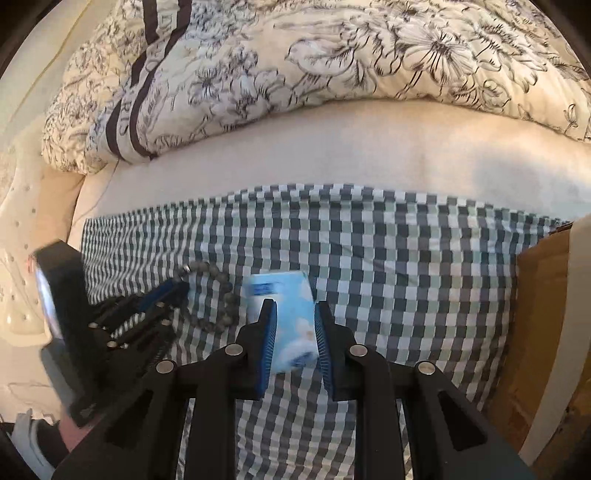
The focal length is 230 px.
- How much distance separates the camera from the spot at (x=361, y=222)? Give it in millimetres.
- 189 millimetres from the camera.
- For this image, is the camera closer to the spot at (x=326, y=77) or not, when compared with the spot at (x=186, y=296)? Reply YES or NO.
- YES.
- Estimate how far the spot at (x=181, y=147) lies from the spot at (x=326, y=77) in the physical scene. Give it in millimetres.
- About 244 millimetres apart.
